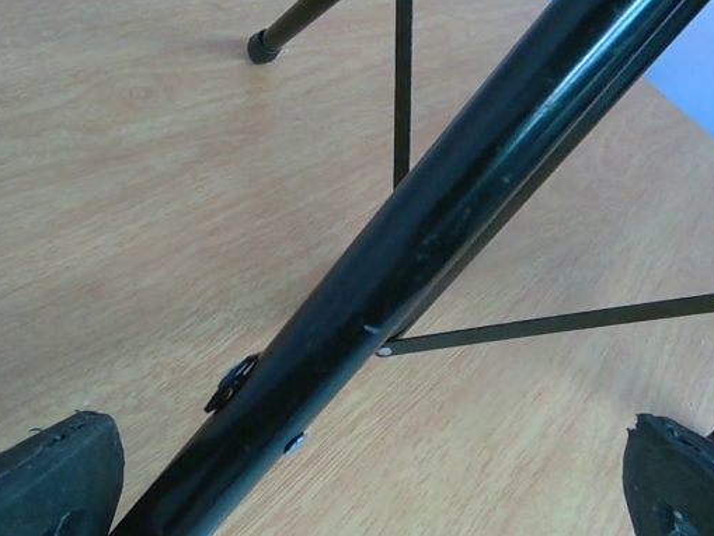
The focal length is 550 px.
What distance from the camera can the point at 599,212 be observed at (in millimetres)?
394

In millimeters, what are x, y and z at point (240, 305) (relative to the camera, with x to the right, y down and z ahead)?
(-52, 16, 246)

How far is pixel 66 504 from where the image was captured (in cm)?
8.1

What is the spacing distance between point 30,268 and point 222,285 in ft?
0.249

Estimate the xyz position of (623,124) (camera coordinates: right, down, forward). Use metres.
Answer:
(0.245, -0.132, 0.492)

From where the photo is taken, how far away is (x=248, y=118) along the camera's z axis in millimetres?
315

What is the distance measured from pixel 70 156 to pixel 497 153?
0.242 m

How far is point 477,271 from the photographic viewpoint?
0.313 metres

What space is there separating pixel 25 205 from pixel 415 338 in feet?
0.582

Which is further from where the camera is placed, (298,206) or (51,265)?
(298,206)

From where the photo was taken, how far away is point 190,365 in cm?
22.3

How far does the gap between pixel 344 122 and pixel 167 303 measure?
17.0 cm

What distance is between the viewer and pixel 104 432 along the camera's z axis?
0.092m

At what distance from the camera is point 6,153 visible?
246 millimetres

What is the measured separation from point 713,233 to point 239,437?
0.473m

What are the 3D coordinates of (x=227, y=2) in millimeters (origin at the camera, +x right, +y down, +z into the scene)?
(-89, -183, 372)

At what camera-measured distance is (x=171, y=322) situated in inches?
9.08

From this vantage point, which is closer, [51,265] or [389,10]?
[51,265]

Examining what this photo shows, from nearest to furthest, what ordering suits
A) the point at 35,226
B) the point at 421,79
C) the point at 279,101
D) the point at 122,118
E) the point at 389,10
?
the point at 35,226 → the point at 122,118 → the point at 279,101 → the point at 421,79 → the point at 389,10

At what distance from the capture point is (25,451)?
8.0cm

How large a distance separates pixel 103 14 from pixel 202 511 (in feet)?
1.065

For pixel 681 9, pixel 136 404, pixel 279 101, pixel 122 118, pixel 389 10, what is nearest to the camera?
pixel 681 9

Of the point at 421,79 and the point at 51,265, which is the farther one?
the point at 421,79
